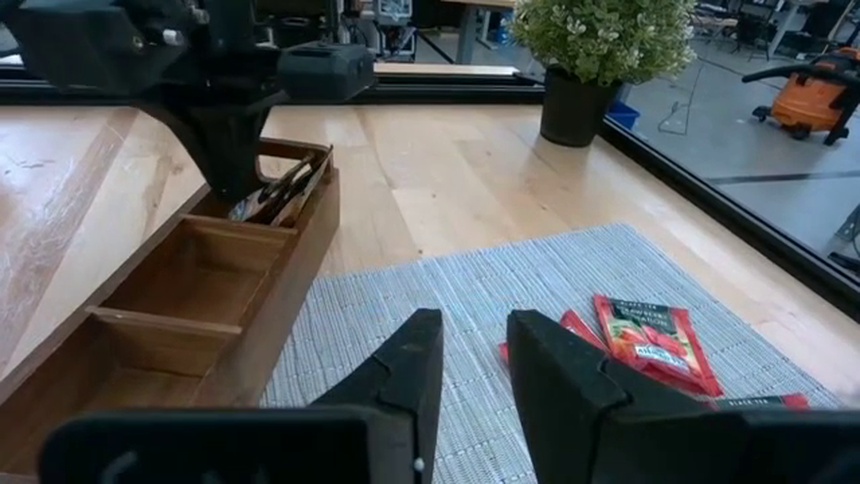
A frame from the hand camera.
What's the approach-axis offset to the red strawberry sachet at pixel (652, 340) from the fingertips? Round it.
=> 5 in
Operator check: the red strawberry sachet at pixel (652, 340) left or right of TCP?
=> right
